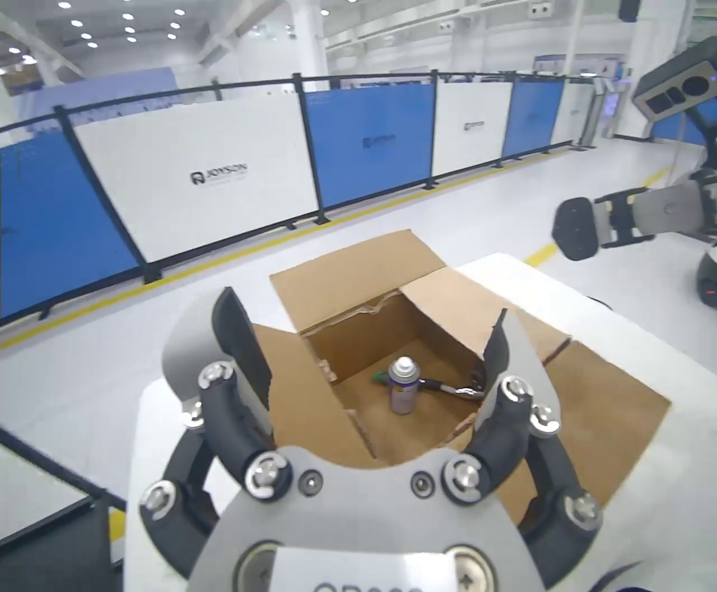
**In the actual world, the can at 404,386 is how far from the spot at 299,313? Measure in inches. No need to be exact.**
8 inches

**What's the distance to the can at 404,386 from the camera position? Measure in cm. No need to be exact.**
39 centimetres

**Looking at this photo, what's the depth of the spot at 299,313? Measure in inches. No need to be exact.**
16 inches

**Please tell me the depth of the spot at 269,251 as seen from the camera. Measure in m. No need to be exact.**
2.23 metres

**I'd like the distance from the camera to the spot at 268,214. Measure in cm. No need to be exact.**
232 centimetres

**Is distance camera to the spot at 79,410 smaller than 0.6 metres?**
no

